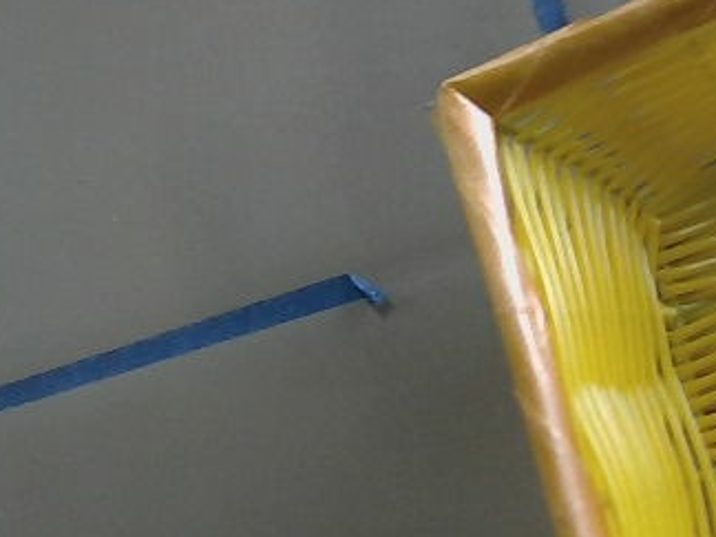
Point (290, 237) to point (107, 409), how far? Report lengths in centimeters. 9.8
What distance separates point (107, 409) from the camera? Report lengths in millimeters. 386
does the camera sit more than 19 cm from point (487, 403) yes
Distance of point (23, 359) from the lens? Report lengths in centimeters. 40.4
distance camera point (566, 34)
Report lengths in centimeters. 26.3
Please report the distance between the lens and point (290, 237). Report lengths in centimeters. 36.5
